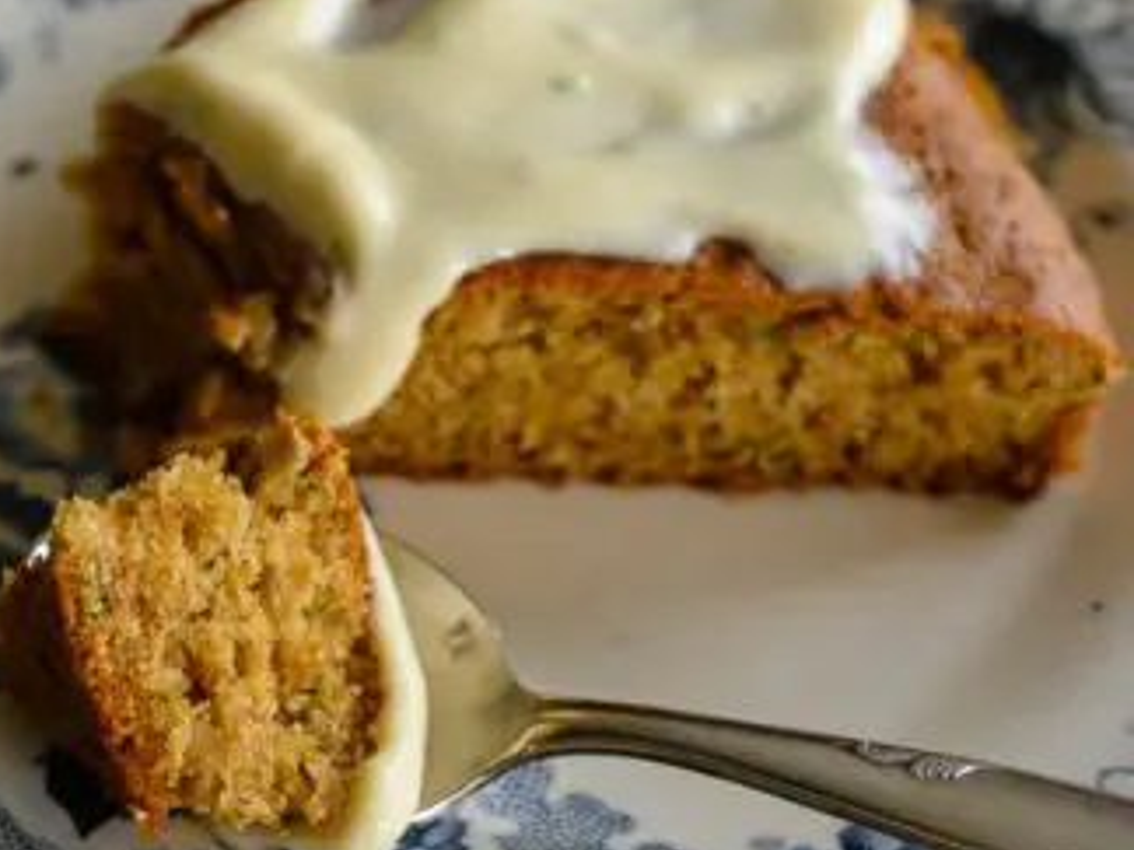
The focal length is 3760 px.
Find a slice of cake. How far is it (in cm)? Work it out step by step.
Position in the image: (603, 320)
Endpoints: (99, 131), (1093, 285)
Apparent size = sqrt((1093 - 99)^2 + (285 - 131)^2) = 1006 px
Real size ≈ 11.3 cm
Distance from the camera = focal length * real size / apparent size = 3760 * 11.3 / 1006 = 42.2 cm
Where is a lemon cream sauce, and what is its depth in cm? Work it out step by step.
Position in the image: (558, 85)
Endpoints: (124, 92), (908, 22)
Apparent size = sqrt((908 - 124)^2 + (92 - 22)^2) = 787 px
Real size ≈ 8.8 cm
Distance from the camera = focal length * real size / apparent size = 3760 * 8.8 / 787 = 42.0 cm
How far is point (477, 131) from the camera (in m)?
0.417
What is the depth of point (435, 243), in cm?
41.0
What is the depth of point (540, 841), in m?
0.384
